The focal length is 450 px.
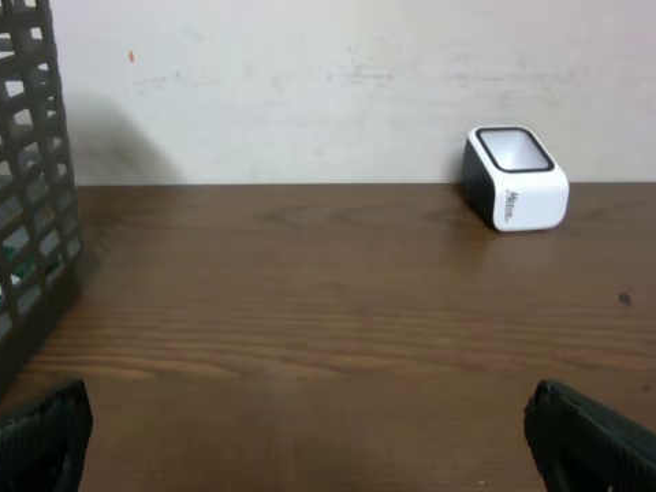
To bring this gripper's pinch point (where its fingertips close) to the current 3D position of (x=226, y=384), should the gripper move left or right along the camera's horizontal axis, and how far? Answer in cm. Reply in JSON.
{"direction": "left", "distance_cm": 6.9}

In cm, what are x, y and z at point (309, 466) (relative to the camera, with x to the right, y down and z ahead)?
(-1.1, 13.2, 26.4)

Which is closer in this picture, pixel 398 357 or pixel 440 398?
pixel 440 398

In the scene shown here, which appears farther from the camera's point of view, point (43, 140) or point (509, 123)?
point (509, 123)

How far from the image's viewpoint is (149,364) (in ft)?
1.09

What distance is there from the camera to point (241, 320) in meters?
0.38

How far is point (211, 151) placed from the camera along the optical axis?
59.5 cm

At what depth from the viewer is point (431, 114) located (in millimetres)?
591

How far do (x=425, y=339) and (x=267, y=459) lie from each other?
158 millimetres

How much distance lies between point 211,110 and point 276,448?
439 mm

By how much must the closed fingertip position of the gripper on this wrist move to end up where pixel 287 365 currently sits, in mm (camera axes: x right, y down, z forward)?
(-26, 56, 238)

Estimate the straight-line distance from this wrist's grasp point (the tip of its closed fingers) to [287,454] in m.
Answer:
0.20

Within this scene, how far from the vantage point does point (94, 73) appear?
537 mm

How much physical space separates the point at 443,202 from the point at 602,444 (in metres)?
0.53

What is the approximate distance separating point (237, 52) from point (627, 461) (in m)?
0.56

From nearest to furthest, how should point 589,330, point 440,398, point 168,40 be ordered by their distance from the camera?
1. point 440,398
2. point 589,330
3. point 168,40

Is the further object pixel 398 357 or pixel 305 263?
pixel 305 263

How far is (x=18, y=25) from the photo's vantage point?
27.8 centimetres

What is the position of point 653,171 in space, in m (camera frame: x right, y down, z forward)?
(0.470, -0.108, 0.653)

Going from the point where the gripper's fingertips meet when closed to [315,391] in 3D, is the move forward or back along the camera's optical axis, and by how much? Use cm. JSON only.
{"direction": "forward", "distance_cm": 21.8}

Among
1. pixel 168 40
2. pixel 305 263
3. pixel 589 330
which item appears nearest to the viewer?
pixel 589 330

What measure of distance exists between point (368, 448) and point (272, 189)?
16.06 inches

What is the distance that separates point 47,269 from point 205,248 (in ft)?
0.52

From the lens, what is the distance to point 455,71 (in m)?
0.57

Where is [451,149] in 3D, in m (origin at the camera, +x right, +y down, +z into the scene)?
(0.169, -0.133, 0.617)

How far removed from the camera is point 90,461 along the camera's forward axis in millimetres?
261

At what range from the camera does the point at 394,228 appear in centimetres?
51.8
